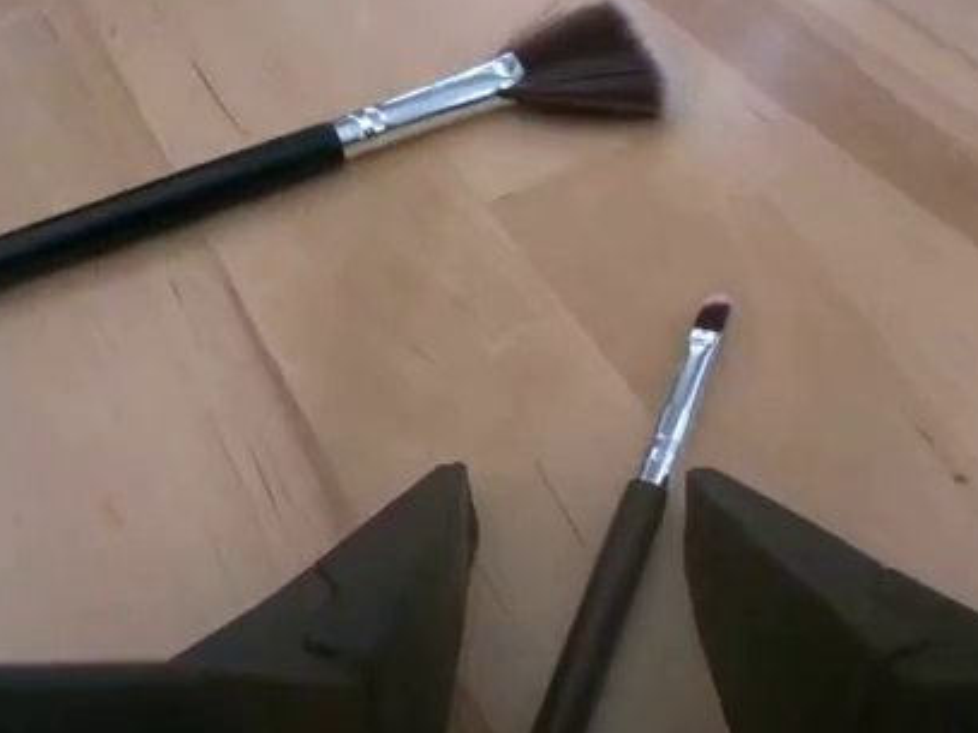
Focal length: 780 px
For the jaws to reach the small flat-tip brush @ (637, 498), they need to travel 0.3 inches right, 0.1 inches up and 0.2 inches back.
